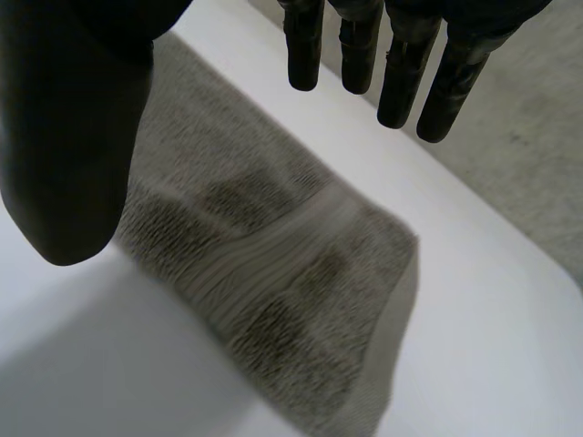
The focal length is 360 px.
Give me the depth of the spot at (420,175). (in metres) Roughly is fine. 0.58 metres
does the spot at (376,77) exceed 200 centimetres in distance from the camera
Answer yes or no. no
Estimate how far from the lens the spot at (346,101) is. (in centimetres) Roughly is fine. 63 centimetres
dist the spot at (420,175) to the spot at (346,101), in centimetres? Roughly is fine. 18 centimetres
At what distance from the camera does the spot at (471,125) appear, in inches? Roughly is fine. 24 inches
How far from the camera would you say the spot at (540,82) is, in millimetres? 541 millimetres
